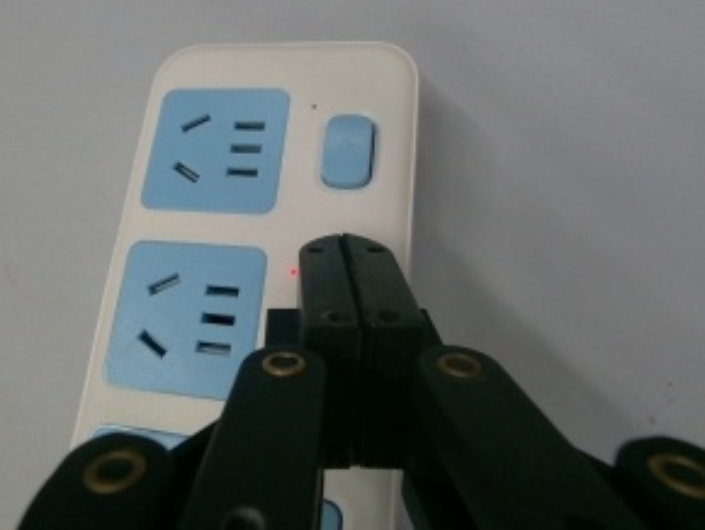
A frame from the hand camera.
How must the blue switch at [348, 127] translate in the camera frame (left/right, up/down, forward/back) to arrive where the power strip at [273, 166] is? 1.8 cm left, 0.9 cm down, 0.1 cm forward
Does the blue switch span less than 2.3 cm in width? Yes
